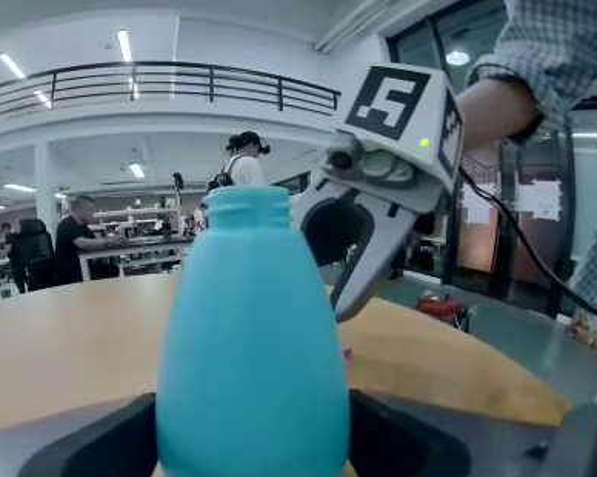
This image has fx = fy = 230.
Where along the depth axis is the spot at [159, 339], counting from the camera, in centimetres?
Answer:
25.3 cm
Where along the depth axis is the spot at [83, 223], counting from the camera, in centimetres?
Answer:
142.6 cm
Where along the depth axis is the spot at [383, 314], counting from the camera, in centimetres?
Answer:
37.1 cm
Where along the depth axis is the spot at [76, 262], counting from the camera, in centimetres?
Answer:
131.5 cm
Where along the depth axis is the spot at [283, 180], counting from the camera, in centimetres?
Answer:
537.1 cm
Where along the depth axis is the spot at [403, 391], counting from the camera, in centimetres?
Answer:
18.2 cm
